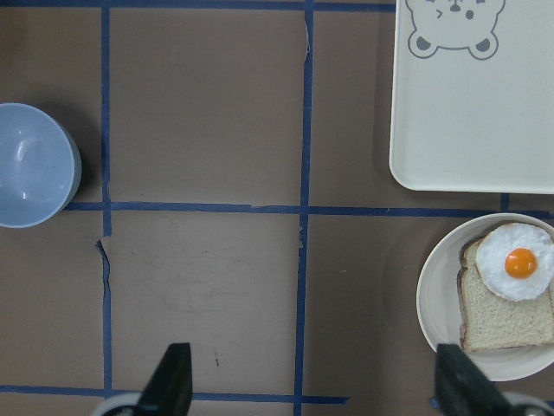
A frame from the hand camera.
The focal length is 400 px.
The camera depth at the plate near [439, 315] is 19.1 inches.
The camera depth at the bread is 18.5 inches.
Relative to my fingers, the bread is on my right.
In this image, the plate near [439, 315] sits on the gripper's right.
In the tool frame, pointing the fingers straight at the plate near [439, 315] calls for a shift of 7.0 inches right and 4.2 inches down.
